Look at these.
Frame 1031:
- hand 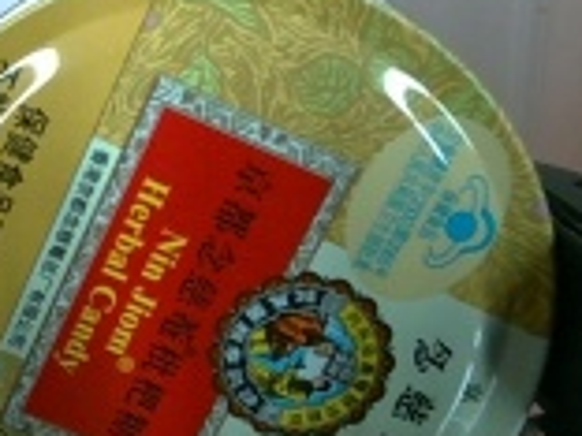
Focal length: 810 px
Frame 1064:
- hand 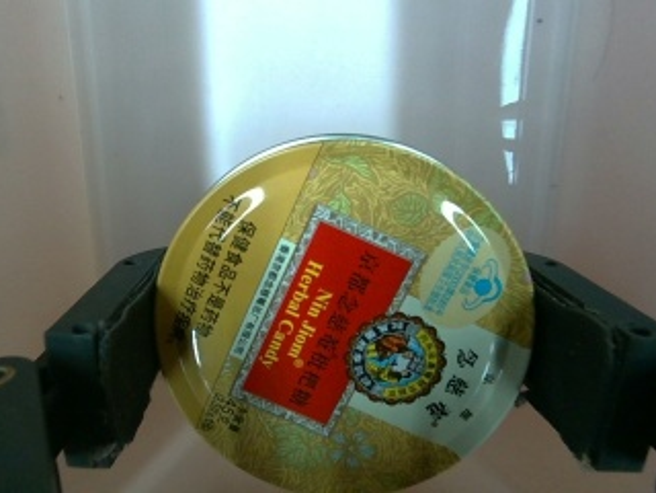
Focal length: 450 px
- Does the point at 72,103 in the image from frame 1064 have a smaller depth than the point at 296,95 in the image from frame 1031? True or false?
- false
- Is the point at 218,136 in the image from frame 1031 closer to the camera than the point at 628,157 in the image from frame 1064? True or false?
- true
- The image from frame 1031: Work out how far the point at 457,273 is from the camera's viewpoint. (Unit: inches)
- 2.9 in
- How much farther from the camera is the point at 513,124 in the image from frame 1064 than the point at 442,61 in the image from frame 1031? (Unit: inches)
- 2.5 in
